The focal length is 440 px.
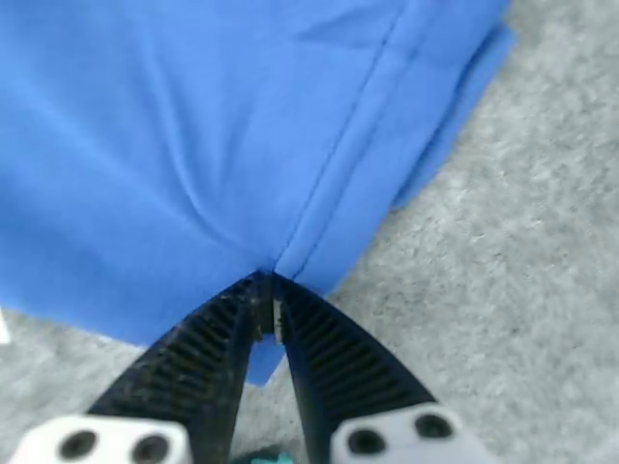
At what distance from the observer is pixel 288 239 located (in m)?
0.13

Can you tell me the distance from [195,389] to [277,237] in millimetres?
51

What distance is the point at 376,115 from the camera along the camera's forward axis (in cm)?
11.6

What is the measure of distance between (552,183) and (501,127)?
2.5 cm

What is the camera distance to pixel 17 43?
107 millimetres

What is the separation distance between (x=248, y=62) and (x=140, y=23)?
1.07 inches

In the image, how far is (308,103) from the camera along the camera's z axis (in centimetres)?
11.7

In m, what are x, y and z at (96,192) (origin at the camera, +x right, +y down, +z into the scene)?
(-0.058, -0.009, 0.123)

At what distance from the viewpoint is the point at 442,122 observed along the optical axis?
117 mm

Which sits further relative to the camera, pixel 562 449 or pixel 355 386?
pixel 562 449

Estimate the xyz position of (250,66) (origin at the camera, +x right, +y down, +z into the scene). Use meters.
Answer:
(-0.014, -0.041, 0.113)

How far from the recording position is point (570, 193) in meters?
0.13

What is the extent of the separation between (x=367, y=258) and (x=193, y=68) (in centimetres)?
7.3

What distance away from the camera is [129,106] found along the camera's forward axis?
0.12 metres

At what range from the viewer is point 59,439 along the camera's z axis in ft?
0.24

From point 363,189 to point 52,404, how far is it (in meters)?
0.13

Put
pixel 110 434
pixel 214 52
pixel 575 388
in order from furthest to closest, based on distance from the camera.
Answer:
1. pixel 575 388
2. pixel 214 52
3. pixel 110 434

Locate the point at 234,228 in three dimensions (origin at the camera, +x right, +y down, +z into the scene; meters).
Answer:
(-0.020, 0.001, 0.127)

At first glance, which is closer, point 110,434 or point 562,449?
point 110,434

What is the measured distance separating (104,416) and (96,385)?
0.254 ft

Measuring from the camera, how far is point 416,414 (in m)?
0.08

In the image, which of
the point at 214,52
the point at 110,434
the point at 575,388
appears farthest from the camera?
the point at 575,388

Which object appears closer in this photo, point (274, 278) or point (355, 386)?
point (355, 386)
